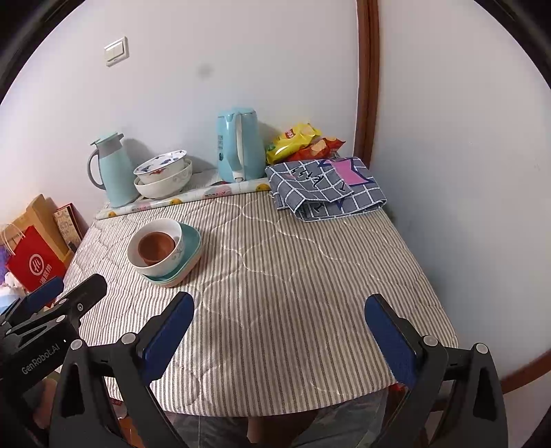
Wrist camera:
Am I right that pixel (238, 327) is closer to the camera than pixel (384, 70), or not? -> Yes.
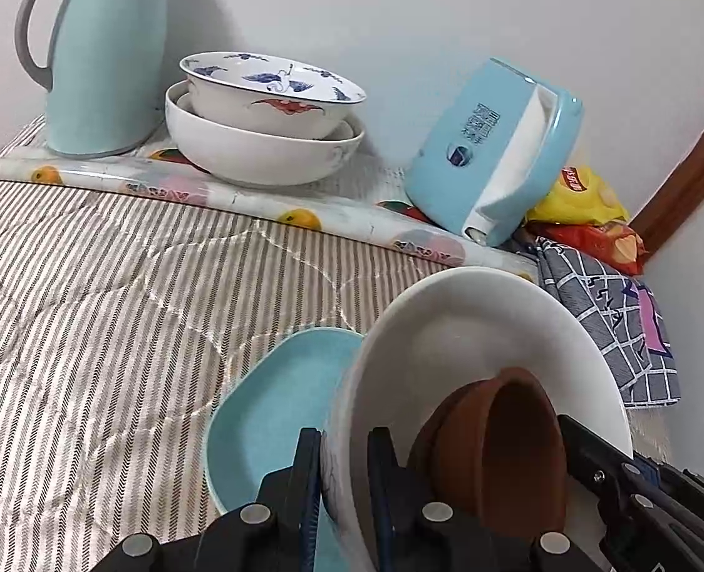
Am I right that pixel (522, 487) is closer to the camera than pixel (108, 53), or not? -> Yes.
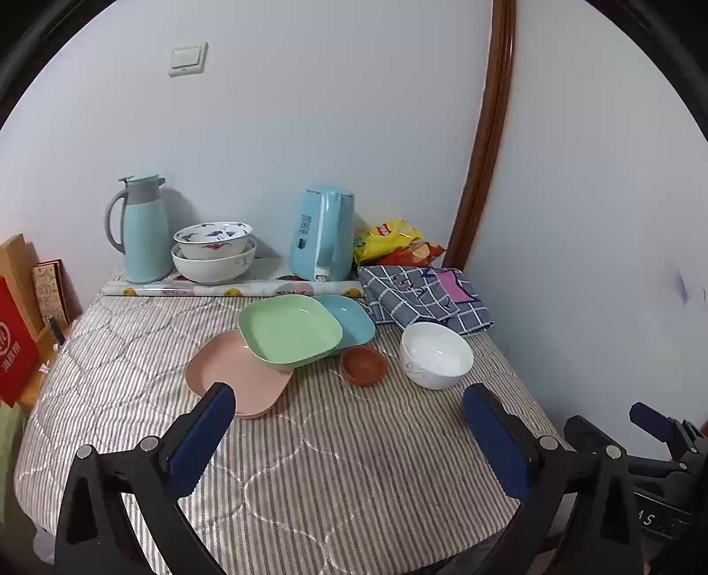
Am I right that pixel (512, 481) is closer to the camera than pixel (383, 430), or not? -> Yes.
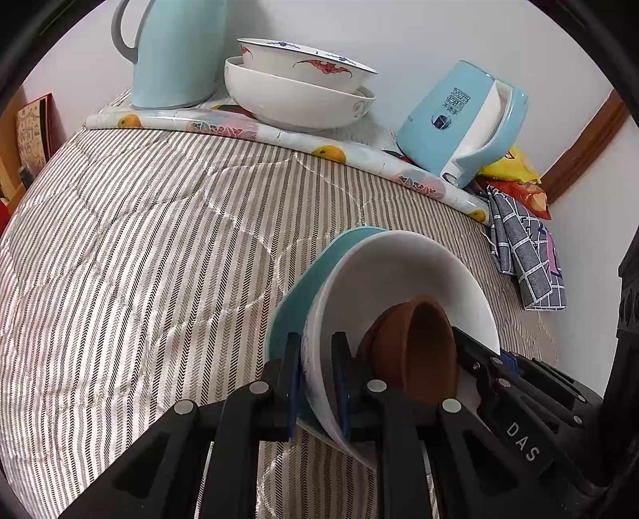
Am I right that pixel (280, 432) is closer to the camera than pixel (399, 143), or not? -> Yes.
